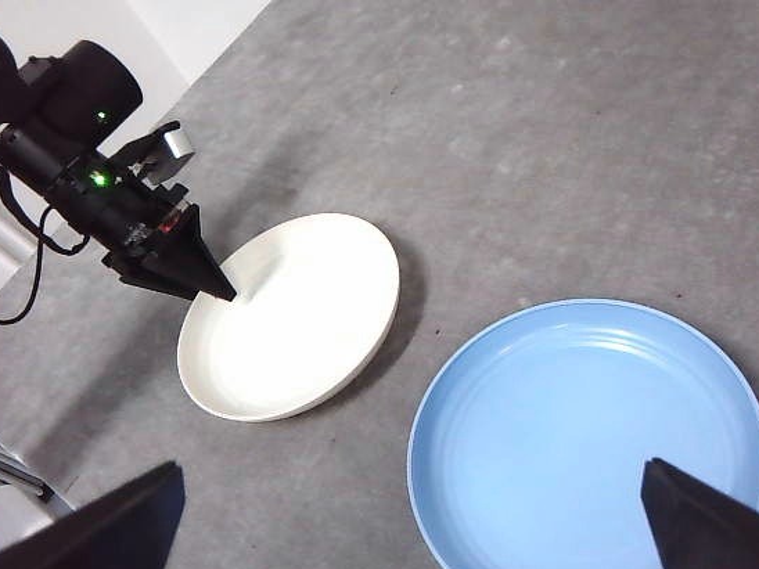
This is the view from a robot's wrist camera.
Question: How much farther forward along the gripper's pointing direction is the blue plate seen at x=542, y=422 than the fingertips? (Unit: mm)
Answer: 235 mm

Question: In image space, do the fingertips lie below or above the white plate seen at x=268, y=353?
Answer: below

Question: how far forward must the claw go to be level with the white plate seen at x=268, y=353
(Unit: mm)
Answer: 364 mm

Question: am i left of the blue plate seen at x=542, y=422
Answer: yes

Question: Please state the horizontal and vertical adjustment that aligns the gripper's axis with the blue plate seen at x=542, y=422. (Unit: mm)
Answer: right 80 mm, down 121 mm

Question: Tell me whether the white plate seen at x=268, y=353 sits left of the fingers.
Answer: yes

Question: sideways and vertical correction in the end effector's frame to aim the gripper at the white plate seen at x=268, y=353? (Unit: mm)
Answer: left 118 mm, down 130 mm

